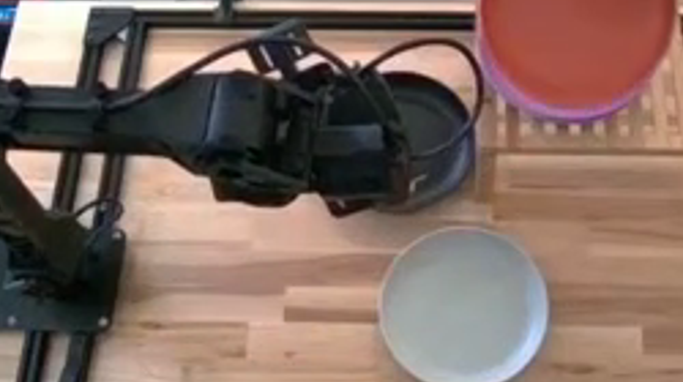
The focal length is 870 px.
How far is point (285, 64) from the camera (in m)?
0.75
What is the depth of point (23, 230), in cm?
82.0
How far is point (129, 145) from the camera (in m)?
0.63
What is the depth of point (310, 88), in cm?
76.6
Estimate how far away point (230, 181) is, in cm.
62.4
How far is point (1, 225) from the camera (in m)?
0.81
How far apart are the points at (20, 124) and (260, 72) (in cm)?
20.4
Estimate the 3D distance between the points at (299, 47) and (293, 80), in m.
0.03
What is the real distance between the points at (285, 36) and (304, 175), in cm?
15.5
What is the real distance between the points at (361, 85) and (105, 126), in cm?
20.2
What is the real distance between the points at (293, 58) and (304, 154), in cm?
13.3
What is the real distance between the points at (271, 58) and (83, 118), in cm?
17.8
